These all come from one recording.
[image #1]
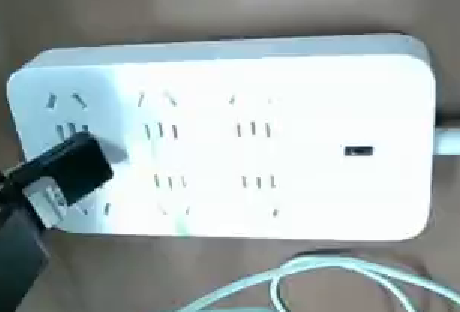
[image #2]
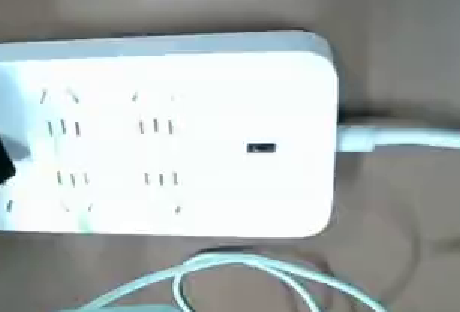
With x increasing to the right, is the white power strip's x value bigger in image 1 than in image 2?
yes

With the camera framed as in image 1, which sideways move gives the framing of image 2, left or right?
right

